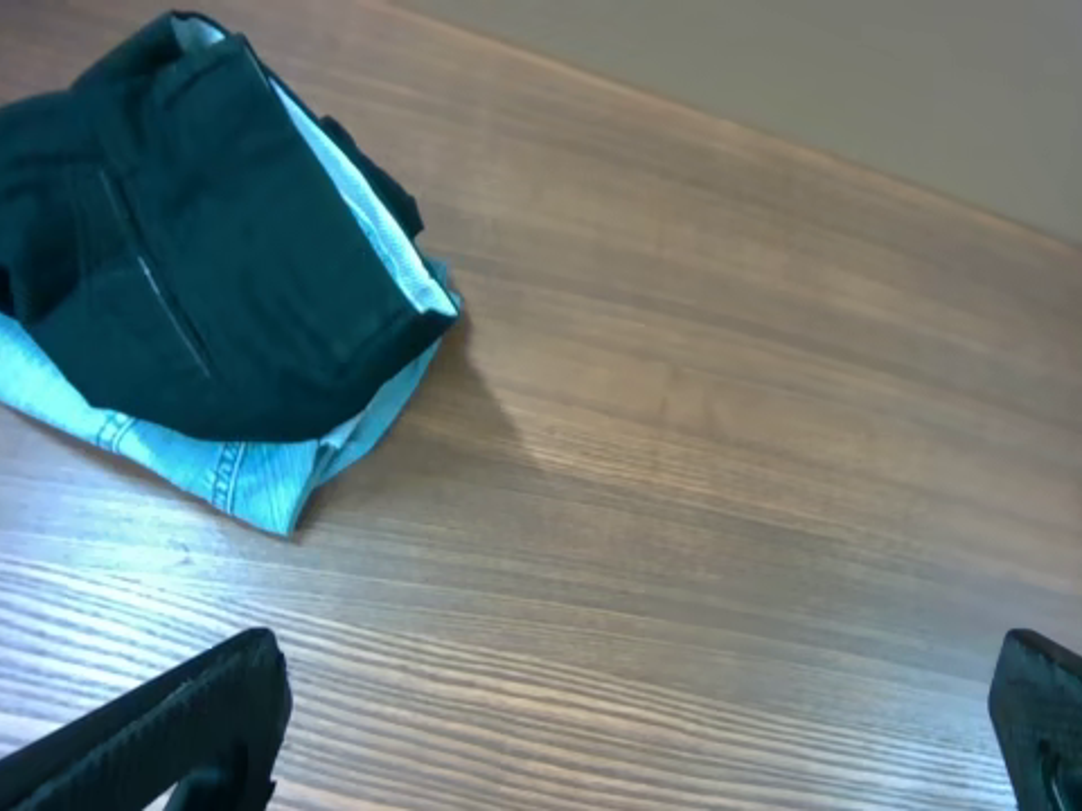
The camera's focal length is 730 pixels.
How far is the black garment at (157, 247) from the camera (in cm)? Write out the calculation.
Actual span ≈ 20.4 cm
Edge pixels: (40, 97), (306, 439)
Span in the image = √((306 − 40)² + (439 − 97)²) = 433 px
Depth = focal length × actual span ÷ span in the image = 730 × 20.4 ÷ 433 = 34.4 cm
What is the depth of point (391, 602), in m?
0.418
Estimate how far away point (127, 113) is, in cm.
35.1
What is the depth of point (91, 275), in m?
0.332
